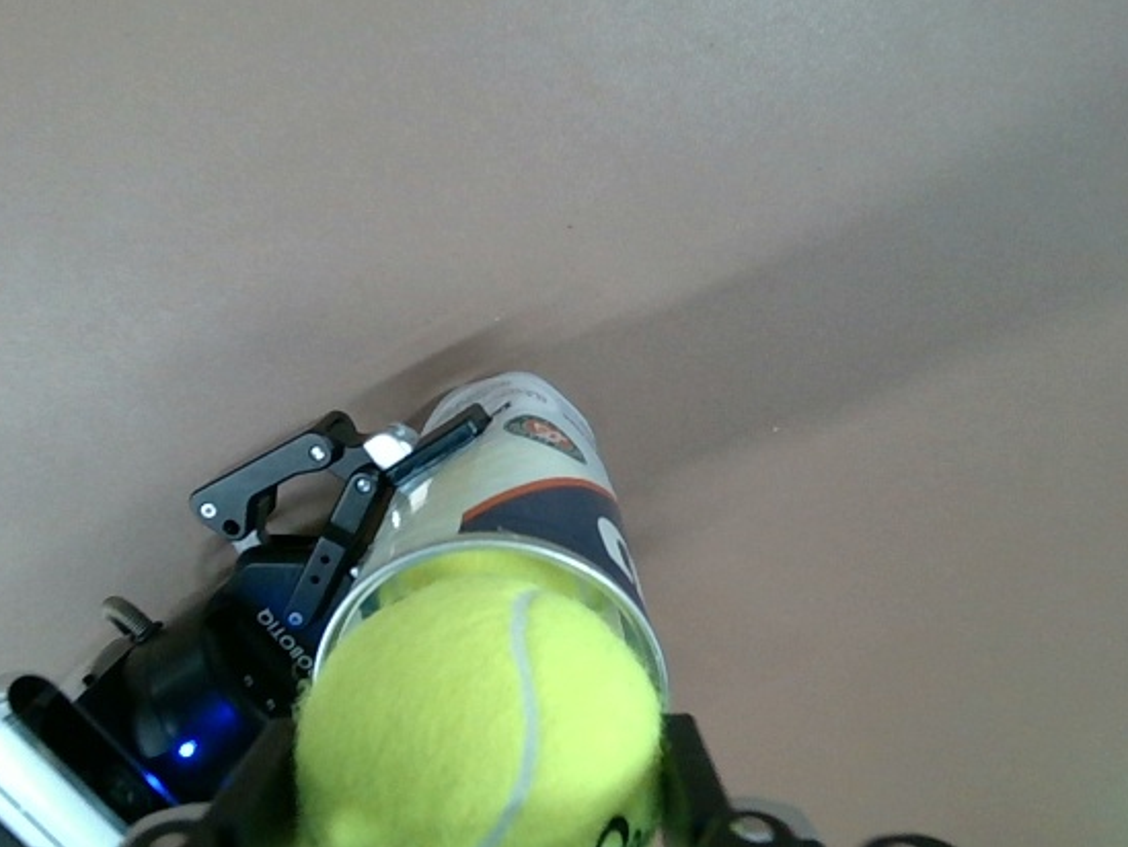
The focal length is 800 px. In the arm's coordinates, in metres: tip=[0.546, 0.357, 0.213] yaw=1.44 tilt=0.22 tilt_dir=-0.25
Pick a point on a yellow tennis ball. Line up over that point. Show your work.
Yellow tennis ball: at (481, 730)
Where the gripper would land: (518, 429)
Gap right in the picture ≈ 0.002 m
Gap up in the picture ≈ 0.028 m (measured parallel to the ground, though from here the point appears below the landing spot)
Picture right, in the arm's axes = (cos(yaw), sin(yaw)) = (cos(1.44), sin(1.44)) = (0.130, 0.991)
Picture up, in the arm's axes = (-sin(yaw), cos(yaw)) = (-0.991, 0.130)
Move = gap right × picture right + gap up × picture up = 0.002 × (0.130, 0.991) + 0.028 × (-0.991, 0.130) = (-0.027, 0.006) m
Goal = tip + move = (0.546, 0.357) + (-0.027, 0.006) = (0.519, 0.363) m
Length of the move = √((-0.027)² + 0.006²) = 0.028 m
Already lined up (within 0.02 m)? 0.028 ≥ 0.02, so no
